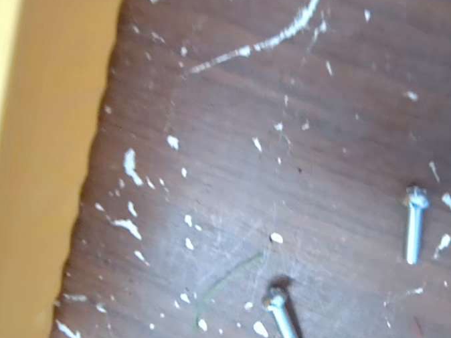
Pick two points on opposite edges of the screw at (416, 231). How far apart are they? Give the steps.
True size ≈ 2.4 cm
Opposite edges: (415, 185), (418, 259)
Apparent size = √((418 − 415)² + (259 − 185)²) = 74 px
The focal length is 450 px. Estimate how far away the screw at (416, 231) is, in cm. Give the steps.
Distance from the camera = focal length × true size ÷ apparent size = 450 × 2.4 ÷ 74 = 14.6 cm
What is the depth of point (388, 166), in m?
0.15
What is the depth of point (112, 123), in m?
0.17
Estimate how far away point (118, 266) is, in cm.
17.5
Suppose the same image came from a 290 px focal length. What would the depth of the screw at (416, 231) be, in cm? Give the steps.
Distance from the camera = focal length × true size ÷ apparent size = 290 × 2.4 ÷ 74 = 9.4 cm
